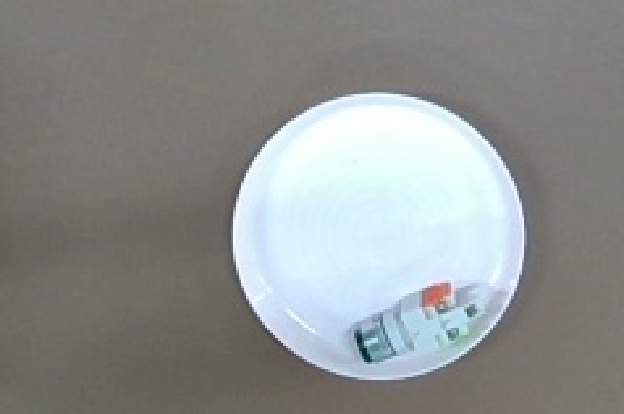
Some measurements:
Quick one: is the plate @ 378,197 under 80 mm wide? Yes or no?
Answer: no
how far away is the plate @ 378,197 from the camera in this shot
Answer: about 25.7 in
